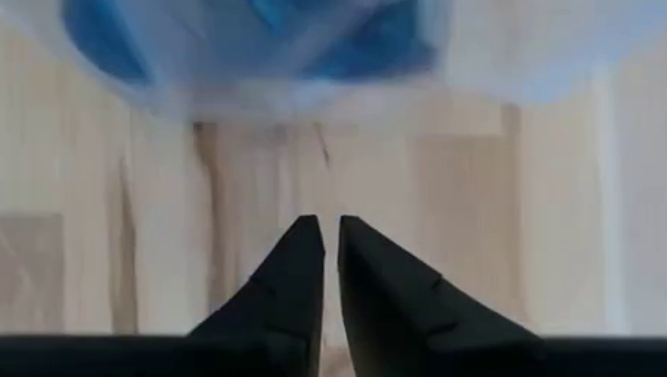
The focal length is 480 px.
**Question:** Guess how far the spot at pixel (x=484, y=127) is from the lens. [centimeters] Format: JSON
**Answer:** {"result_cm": 20.7}

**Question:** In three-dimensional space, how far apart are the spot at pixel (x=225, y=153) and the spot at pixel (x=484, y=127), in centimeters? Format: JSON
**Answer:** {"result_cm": 10.8}

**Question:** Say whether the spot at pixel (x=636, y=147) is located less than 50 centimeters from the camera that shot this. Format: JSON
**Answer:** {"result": true}

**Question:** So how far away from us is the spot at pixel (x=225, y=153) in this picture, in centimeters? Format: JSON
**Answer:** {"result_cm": 18.1}

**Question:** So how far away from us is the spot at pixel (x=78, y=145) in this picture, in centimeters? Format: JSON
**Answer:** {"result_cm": 16.8}

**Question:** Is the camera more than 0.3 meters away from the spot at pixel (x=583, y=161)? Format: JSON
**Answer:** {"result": false}

